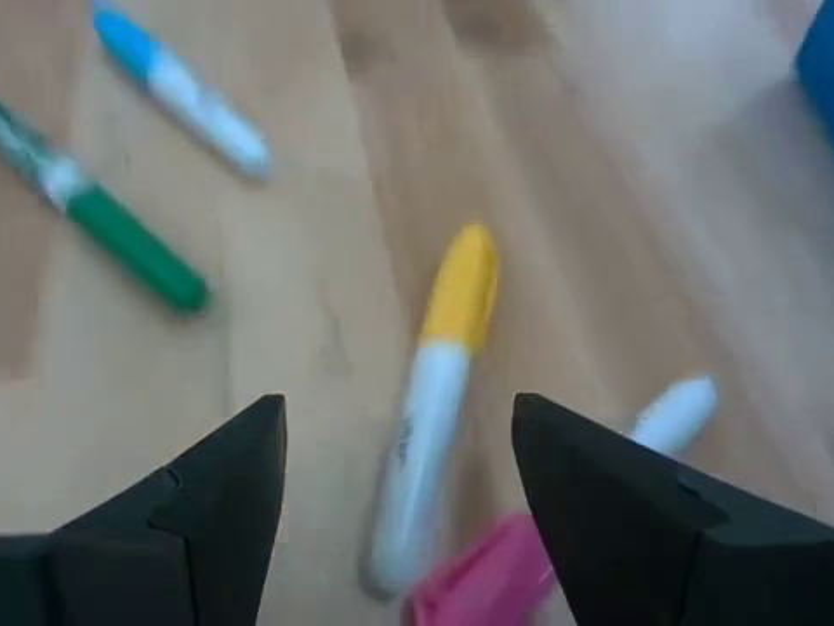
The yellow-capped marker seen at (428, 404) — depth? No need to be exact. roughly 5 inches
